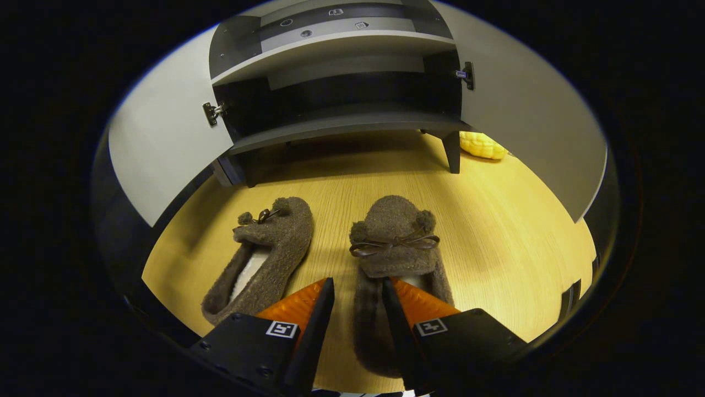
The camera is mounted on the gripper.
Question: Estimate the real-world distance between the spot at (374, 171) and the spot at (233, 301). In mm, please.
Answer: around 318 millimeters

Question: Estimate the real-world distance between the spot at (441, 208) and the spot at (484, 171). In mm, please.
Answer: around 177 millimeters

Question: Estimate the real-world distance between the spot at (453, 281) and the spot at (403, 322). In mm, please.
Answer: around 112 millimeters

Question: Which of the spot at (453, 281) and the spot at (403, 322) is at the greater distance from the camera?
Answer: the spot at (453, 281)

